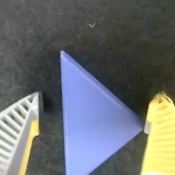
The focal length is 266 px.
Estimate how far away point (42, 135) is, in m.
0.124
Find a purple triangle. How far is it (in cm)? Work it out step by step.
Location: (91, 122)
Opposite edges: (63, 120), (138, 116)
Size in pixels = sqrt((138 - 63)**2 + (120 - 116)**2) = 75 px
Physical size ~ 3.3 cm
Distance from the camera = focal length * physical size / size in pixels = 266 * 3.3 / 75 = 11.7 cm
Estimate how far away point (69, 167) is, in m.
0.126
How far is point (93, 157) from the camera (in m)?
0.122
